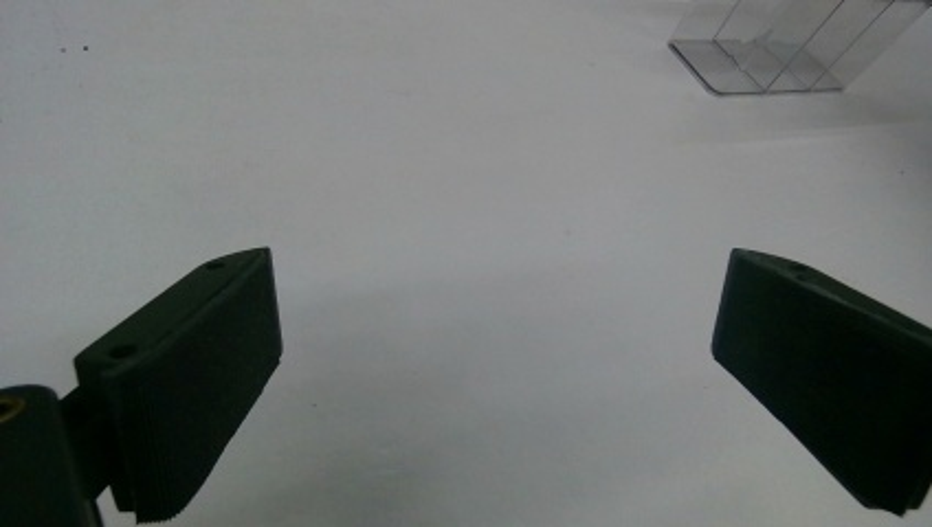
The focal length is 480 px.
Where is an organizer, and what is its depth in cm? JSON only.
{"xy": [770, 51], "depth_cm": 28.2}
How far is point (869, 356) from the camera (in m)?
0.07
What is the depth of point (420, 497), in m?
0.14
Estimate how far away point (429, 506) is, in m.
0.14
